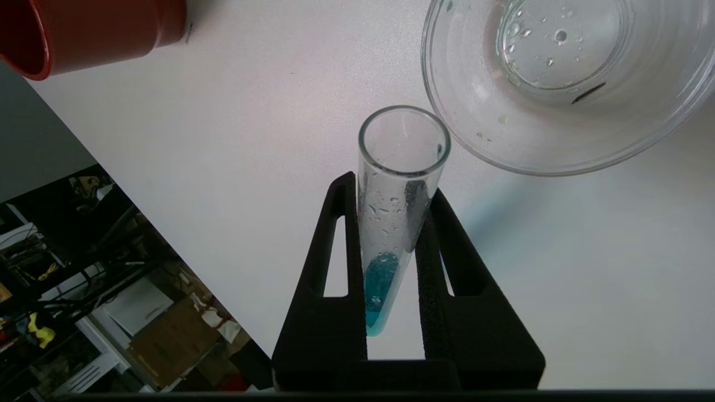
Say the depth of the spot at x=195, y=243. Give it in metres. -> 0.398 meters
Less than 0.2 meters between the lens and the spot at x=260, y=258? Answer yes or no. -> no
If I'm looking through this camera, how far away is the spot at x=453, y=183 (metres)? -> 0.205 meters
